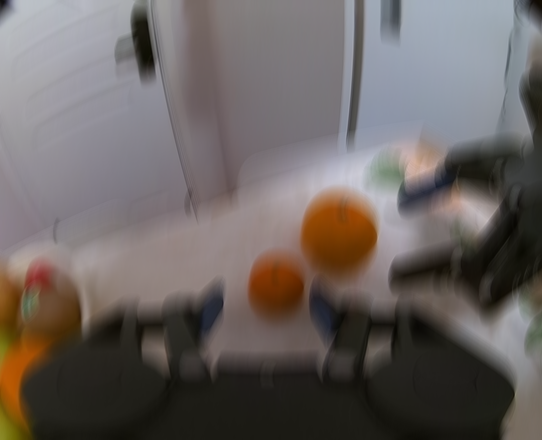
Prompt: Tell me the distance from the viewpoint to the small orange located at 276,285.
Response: roughly 14.7 cm

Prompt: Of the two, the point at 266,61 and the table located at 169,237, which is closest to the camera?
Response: the table located at 169,237

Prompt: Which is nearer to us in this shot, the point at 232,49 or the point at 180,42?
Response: the point at 232,49

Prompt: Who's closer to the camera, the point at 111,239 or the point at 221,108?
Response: the point at 111,239

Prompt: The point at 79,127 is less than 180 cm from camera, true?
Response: yes

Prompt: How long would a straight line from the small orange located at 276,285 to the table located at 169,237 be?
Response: roughly 11.7 cm

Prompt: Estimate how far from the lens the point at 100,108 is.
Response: roughly 73.7 cm

